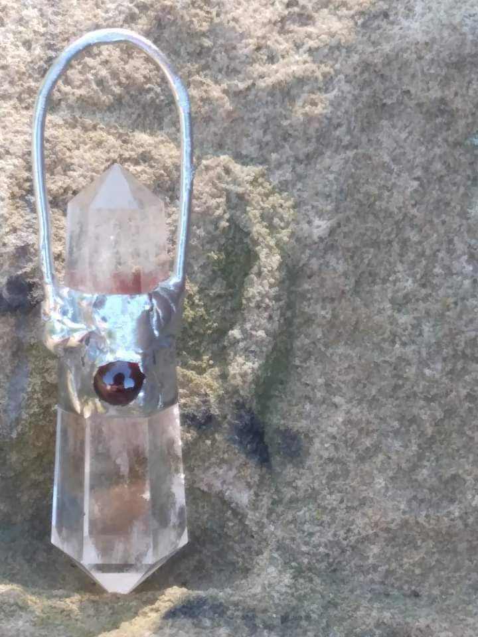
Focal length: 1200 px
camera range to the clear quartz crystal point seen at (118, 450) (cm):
15.6
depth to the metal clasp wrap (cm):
15.1
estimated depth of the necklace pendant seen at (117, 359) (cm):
15.1
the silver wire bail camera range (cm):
15.6
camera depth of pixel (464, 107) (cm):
16.8
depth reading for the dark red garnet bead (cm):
15.1
